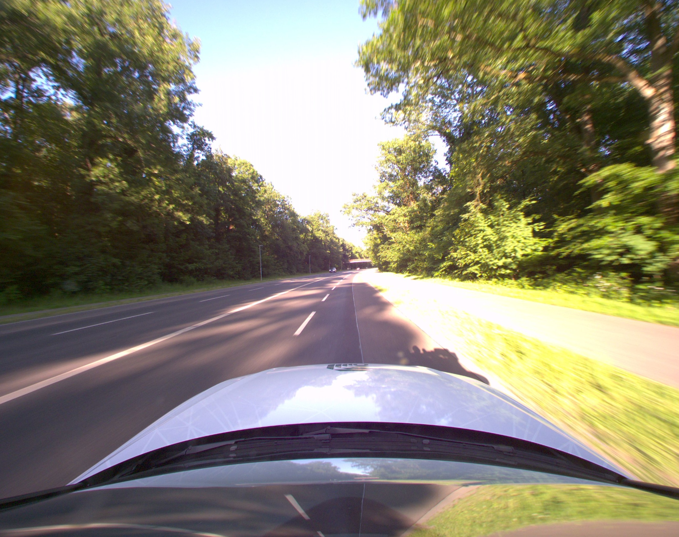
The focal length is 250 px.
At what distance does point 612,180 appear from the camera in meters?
7.21

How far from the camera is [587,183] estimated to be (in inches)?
290

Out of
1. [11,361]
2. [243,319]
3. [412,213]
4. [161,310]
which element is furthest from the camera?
[412,213]

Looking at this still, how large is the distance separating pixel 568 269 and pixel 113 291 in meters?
26.7

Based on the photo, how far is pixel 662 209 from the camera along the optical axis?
8.42 metres

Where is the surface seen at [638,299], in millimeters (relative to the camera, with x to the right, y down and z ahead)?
(8880, 977, 7676)

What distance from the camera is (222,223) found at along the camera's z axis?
3854 centimetres

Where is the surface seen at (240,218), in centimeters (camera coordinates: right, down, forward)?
(-1567, -728, 3841)

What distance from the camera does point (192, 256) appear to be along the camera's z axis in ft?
88.8

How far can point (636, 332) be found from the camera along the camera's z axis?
5.19 meters

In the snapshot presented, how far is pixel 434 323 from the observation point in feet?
22.4

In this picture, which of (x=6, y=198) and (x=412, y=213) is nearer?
(x=6, y=198)

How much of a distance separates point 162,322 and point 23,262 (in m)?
11.9

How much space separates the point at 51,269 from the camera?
14.6m

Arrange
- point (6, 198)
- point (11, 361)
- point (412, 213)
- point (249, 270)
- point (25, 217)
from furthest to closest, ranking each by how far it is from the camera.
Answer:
1. point (249, 270)
2. point (412, 213)
3. point (25, 217)
4. point (6, 198)
5. point (11, 361)

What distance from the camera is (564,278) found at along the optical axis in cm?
1149

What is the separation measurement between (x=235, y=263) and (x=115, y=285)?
15330mm

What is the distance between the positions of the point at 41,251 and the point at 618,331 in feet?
82.4

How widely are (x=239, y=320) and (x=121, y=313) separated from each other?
5103 millimetres

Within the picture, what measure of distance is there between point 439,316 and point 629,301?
6113mm

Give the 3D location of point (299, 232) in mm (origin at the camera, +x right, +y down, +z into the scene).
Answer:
(-11261, -8505, 63795)

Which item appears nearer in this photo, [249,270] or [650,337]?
[650,337]

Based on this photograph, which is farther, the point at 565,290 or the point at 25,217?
the point at 25,217
